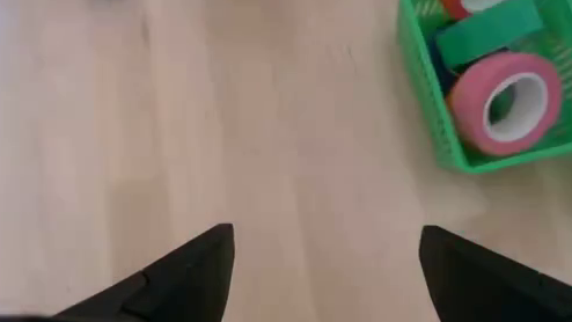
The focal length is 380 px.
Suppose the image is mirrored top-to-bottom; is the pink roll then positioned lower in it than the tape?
No

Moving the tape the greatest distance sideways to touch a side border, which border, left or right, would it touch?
Left

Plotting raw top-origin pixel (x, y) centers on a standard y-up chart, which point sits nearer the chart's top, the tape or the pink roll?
The pink roll

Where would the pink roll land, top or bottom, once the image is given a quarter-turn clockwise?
Bottom

